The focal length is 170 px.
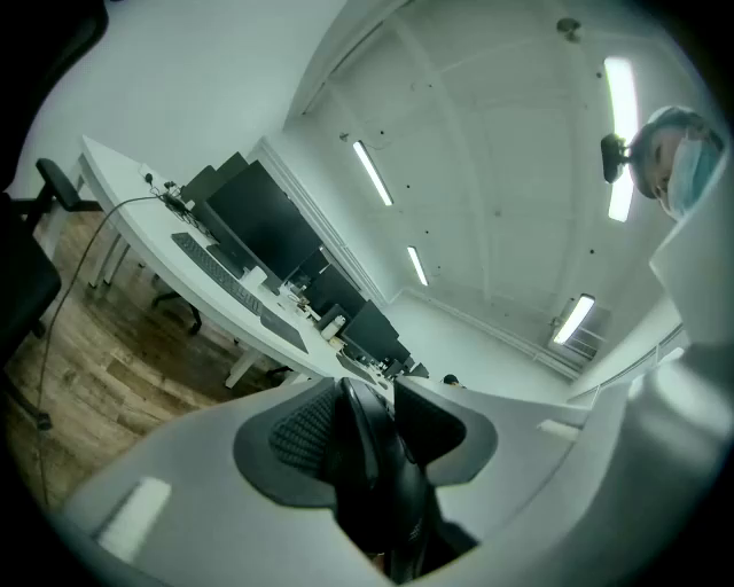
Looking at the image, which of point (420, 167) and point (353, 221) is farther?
point (353, 221)

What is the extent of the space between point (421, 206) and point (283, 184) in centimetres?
269.9

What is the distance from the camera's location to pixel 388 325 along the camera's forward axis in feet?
4.54

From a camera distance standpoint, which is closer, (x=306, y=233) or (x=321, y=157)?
(x=306, y=233)

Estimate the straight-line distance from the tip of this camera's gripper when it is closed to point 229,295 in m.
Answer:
0.62

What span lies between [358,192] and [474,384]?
189.12 inches

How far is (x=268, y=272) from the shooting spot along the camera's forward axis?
0.79 meters

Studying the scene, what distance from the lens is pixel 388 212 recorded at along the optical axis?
3.74 meters

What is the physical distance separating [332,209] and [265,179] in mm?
3117

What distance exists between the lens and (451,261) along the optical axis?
3.59 metres

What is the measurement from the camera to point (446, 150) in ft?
6.46

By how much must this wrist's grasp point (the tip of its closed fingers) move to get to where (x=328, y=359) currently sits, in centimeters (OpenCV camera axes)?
(-20.8, 30.8, 78.0)

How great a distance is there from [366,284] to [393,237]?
4.590 feet

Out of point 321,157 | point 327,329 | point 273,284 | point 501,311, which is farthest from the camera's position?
point 501,311

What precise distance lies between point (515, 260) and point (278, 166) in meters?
4.55

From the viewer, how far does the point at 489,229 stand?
7.851 feet

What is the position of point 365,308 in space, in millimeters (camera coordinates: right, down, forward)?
(-3, 114, 1193)

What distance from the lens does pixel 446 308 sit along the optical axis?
4145 millimetres

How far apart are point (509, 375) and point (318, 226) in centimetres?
498.1

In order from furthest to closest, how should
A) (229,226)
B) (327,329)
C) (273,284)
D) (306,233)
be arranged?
(327,329), (273,284), (306,233), (229,226)

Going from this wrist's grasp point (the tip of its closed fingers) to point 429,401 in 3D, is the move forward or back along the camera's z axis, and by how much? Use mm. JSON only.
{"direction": "back", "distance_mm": 38}

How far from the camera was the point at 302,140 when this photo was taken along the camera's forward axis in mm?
2700

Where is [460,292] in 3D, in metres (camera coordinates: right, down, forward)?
(2.387, 0.009, 4.050)

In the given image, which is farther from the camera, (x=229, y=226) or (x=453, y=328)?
(x=453, y=328)

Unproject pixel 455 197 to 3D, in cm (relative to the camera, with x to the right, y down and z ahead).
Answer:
(149.2, -157.2, 247.2)

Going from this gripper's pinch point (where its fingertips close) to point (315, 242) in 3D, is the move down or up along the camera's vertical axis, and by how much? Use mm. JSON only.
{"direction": "up", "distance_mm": 321}

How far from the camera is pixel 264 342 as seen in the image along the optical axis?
52.3cm
